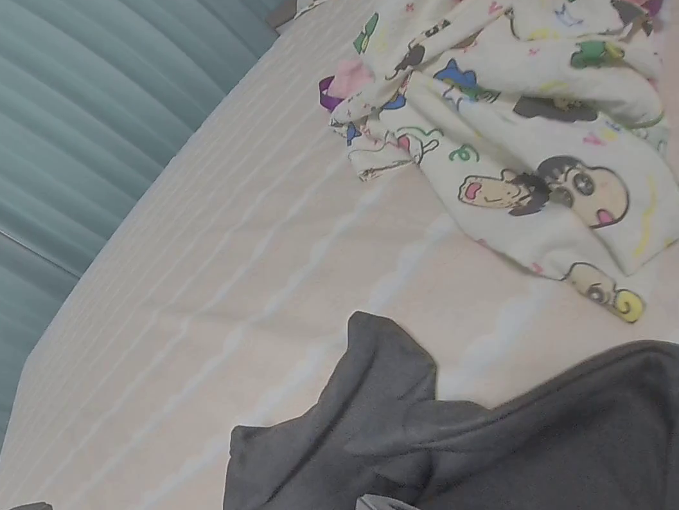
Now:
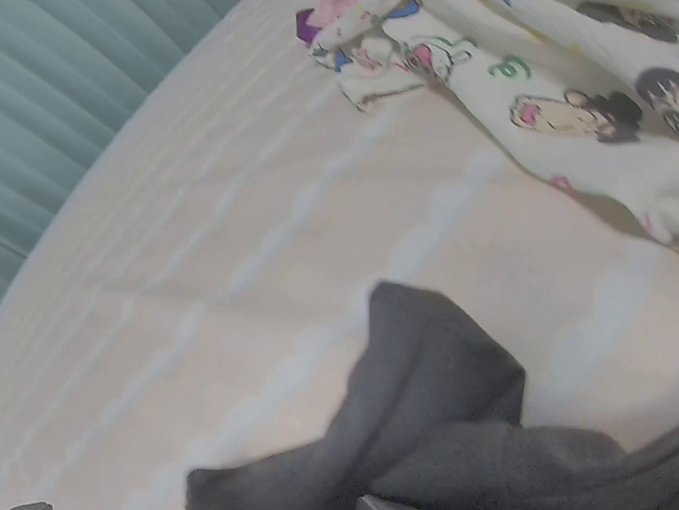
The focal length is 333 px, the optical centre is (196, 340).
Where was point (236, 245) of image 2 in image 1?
[268, 282]
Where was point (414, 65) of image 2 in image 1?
[401, 147]
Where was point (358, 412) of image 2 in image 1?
[336, 389]
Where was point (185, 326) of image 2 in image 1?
[230, 340]
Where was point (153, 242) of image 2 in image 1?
[204, 275]
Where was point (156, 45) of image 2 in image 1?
[196, 84]
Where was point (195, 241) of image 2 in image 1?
[238, 277]
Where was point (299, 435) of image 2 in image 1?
[303, 408]
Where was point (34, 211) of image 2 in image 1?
[86, 236]
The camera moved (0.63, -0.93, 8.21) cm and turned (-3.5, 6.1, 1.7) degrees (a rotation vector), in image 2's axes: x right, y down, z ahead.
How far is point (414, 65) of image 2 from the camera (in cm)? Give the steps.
In image 1: (401, 147)
Lens distortion: too large to triangulate
Depth: about 13.7 cm
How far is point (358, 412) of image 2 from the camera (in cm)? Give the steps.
In image 1: (336, 389)
Lens distortion: too large to triangulate
Depth: about 9.9 cm
